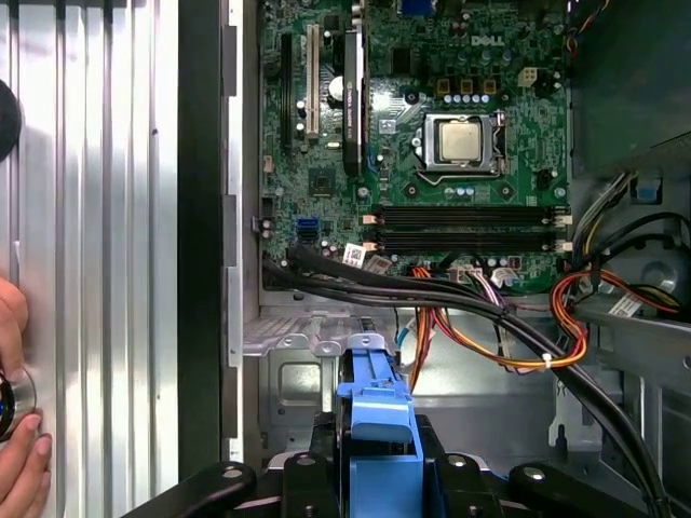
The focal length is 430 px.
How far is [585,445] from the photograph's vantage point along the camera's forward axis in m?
0.298

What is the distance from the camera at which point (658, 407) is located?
0.242 m

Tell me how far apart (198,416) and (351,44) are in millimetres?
236

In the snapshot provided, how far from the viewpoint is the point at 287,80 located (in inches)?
13.30

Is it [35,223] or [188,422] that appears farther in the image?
[35,223]

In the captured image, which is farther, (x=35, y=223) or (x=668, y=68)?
(x=35, y=223)

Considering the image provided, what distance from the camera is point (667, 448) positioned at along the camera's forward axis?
0.241 meters

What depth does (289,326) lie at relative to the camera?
0.277 meters

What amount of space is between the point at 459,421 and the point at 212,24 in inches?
13.04

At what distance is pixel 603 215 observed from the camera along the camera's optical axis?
0.333 meters

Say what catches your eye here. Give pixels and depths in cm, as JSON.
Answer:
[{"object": "grey metal cage floor", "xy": [292, 382], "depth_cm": 35.5}]

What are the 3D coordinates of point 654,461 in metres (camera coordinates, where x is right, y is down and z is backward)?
(0.178, 0.114, -0.243)

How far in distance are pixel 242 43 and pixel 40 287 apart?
297mm

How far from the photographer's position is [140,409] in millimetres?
361

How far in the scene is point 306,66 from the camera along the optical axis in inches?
13.30

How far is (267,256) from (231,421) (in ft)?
0.553

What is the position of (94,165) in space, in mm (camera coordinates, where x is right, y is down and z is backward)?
(-215, -85, -363)

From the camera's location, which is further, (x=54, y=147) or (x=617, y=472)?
(x=54, y=147)
